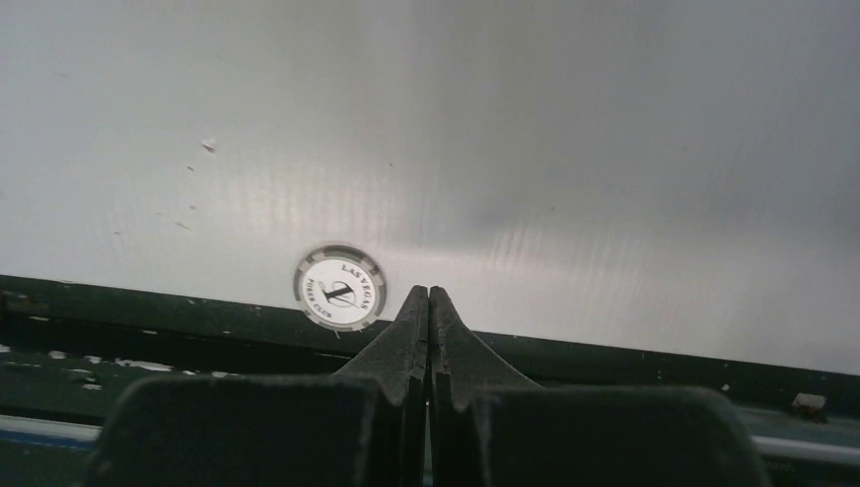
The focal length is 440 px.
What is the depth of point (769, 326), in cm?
18.4
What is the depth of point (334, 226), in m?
0.18
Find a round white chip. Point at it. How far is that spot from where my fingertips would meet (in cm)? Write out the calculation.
Where the fingertips would meet: pixel (429, 293), depth ~ 14.9 cm
Round white chip: pixel (339, 284), depth ~ 18.8 cm
Ahead = object depth - fingertip depth = 18.8 - 14.9 = 3.9 cm
Right of the fingertips ~ -3.9 cm
Down from the fingertips ~ 0.1 cm
Distance = sqrt(ahead**2 + right**2 + down**2) = sqrt(3.9**2 + (-3.9)**2 + 0.1**2) = 5.5 cm
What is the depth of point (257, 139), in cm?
16.4
